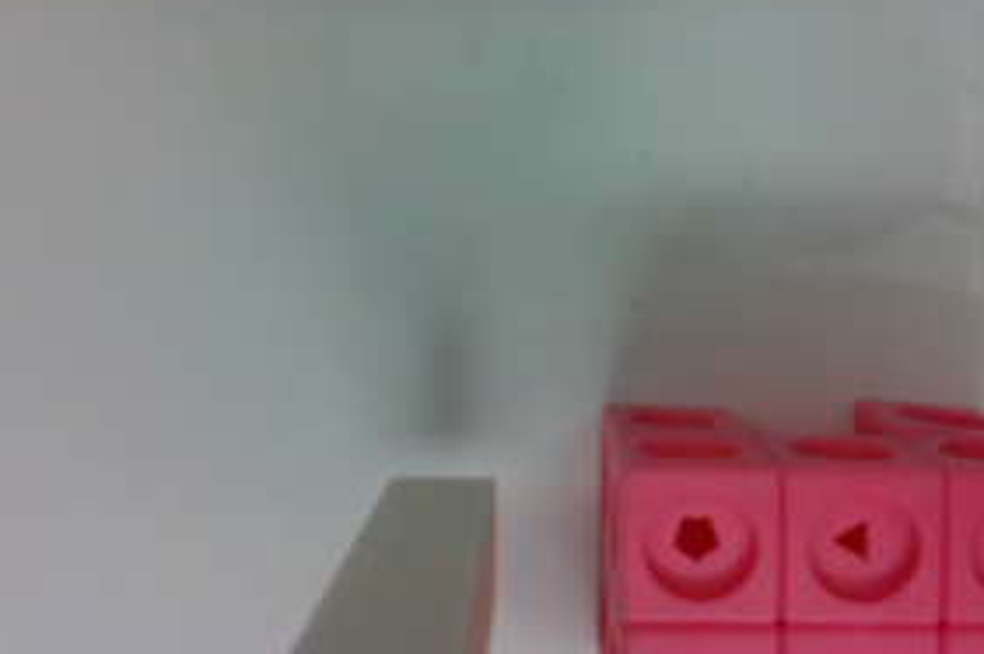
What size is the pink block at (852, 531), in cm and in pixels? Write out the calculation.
Real size ≈ 2.4 cm
Edges: (852, 438), (852, 620)
Size in the image = 620 - 438 = 182 px
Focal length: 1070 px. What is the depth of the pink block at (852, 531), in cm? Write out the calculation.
Distance = focal length × real size / size in the image = 1070 × 2.4 / 182 = 14.1 cm
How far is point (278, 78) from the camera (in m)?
0.164
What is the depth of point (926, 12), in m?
0.165
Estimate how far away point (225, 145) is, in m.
0.165
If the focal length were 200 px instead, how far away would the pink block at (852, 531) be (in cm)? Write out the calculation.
Distance = focal length × real size / size in the image = 200 × 2.4 / 182 = 2.6 cm
